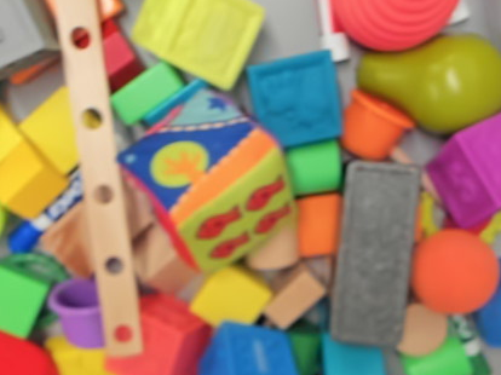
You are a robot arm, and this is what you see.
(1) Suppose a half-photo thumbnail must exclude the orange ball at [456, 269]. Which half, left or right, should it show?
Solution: Left
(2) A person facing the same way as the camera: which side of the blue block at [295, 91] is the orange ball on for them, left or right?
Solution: Right
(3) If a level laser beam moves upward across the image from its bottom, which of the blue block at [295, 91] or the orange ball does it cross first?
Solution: The orange ball
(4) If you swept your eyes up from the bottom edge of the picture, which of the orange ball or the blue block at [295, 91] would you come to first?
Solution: The orange ball
